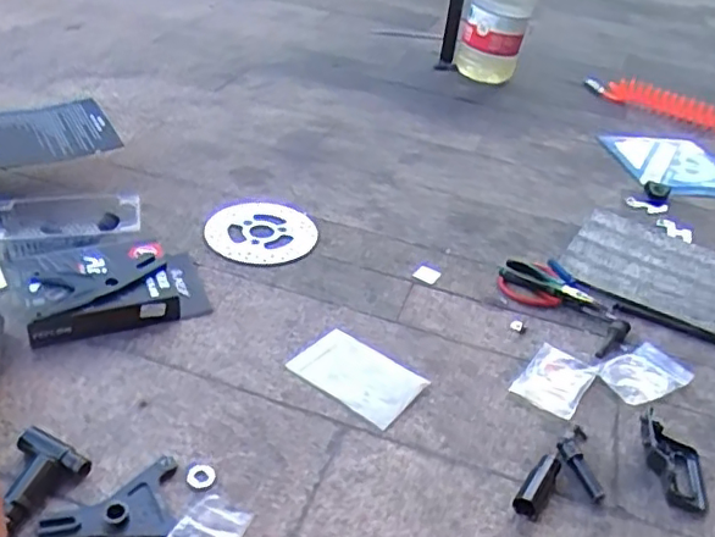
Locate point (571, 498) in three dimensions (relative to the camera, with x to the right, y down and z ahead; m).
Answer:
(0.228, 0.245, 0.730)

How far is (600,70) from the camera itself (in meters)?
1.874

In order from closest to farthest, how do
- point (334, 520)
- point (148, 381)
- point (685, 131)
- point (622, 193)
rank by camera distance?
point (334, 520)
point (148, 381)
point (622, 193)
point (685, 131)

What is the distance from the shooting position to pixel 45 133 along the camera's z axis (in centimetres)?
105.6

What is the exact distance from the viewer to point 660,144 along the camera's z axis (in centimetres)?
152.6

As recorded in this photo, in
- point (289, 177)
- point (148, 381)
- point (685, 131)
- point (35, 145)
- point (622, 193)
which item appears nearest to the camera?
point (148, 381)

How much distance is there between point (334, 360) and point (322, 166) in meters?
0.475

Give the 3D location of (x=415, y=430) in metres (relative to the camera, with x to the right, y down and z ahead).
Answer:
(0.066, 0.184, 0.780)

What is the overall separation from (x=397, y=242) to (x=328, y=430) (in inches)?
15.30

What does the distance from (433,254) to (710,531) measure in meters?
0.511

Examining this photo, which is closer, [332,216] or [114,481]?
[114,481]

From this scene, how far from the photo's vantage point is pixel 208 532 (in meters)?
0.636

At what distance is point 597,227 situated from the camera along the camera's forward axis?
3.795 ft

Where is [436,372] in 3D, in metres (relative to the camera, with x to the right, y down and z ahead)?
(0.097, 0.129, 0.847)

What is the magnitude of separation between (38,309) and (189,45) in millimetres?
954

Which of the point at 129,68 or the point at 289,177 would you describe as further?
the point at 129,68

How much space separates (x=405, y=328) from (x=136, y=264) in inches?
14.17

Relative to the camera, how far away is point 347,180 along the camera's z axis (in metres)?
1.179

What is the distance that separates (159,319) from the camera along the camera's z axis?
0.850 meters

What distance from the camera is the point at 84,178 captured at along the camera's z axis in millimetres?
1079

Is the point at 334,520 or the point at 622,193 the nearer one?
the point at 334,520

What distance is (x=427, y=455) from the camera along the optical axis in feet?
2.458

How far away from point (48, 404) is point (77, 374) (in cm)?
5.0
